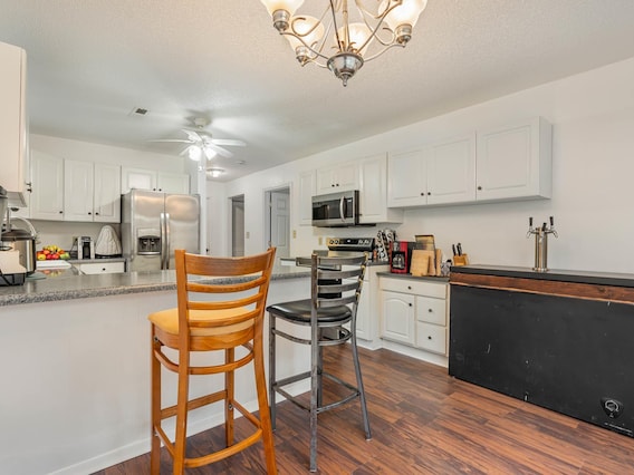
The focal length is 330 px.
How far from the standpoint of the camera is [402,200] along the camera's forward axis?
3.47 m

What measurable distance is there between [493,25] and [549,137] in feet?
3.91

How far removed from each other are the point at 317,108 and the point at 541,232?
2.15 m

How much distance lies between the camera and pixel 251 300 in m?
1.25

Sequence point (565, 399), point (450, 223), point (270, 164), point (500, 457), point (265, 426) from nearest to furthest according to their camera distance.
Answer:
point (265, 426)
point (500, 457)
point (565, 399)
point (450, 223)
point (270, 164)

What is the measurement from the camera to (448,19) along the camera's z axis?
191cm

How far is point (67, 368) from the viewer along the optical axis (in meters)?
1.42

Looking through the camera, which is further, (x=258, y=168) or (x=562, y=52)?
(x=258, y=168)

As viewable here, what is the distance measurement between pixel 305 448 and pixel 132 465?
2.77 ft

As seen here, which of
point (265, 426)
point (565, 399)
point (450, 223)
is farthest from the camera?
point (450, 223)

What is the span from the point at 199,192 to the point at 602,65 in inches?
169

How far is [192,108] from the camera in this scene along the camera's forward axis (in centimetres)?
306

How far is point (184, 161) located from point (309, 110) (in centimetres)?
268

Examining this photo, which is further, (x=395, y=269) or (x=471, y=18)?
(x=395, y=269)

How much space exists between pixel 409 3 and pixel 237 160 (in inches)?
161

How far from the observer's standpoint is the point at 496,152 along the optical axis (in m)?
2.80

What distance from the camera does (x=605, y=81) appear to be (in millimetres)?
2500

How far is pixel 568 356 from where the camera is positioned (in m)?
2.14

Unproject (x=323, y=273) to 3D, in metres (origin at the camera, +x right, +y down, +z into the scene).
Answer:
(0.03, 0.17, 1.54)

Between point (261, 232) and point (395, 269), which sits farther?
point (261, 232)

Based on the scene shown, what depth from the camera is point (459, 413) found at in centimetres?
215

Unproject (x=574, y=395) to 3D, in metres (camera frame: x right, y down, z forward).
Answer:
(1.59, 0.98, 2.11)

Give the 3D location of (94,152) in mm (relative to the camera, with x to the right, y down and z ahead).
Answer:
(-2992, -1145, 4235)
